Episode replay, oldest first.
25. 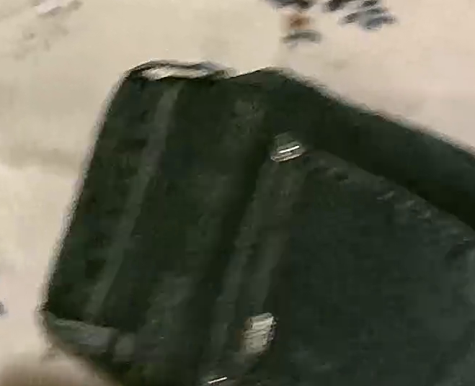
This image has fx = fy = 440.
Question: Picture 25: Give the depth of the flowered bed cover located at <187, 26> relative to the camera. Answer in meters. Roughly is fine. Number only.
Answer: 0.26

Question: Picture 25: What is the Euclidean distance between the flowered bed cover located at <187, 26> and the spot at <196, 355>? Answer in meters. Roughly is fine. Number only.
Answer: 0.19

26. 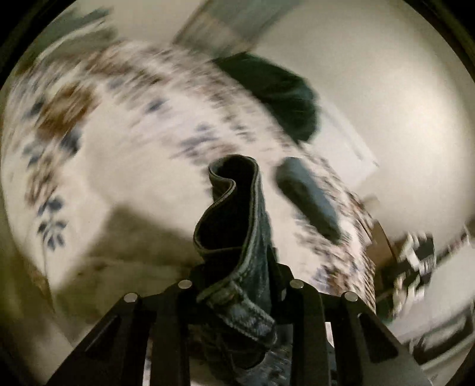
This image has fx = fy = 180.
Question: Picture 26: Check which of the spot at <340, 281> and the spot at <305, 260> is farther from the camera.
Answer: spot at <340, 281>

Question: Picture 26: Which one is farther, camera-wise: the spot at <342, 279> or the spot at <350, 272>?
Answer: spot at <350, 272>

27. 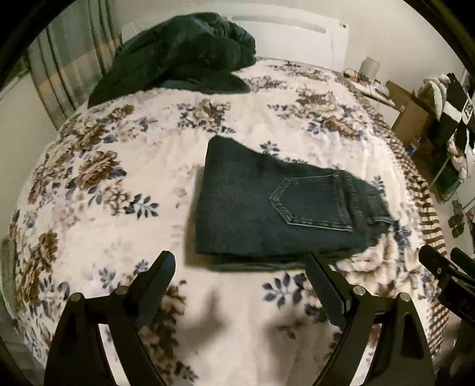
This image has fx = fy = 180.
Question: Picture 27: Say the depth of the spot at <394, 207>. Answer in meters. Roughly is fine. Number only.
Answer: 0.33

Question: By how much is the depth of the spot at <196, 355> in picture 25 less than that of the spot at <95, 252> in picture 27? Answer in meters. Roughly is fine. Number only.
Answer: 0.07

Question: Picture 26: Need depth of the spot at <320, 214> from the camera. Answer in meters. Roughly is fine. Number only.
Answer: 0.47

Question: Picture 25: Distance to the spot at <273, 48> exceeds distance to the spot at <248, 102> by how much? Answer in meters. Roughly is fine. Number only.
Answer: 0.05

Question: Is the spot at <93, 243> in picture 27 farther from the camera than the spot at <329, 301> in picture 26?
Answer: Yes.

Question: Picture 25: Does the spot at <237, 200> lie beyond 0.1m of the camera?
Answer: Yes.

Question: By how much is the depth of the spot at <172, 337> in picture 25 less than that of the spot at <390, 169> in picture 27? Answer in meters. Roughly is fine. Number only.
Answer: 0.23

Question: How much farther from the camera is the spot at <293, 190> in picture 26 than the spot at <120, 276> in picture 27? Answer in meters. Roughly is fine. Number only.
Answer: 0.23

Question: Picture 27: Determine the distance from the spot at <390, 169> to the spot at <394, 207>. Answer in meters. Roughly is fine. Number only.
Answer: 0.16

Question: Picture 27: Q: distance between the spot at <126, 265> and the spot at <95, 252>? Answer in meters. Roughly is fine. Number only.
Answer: 0.08

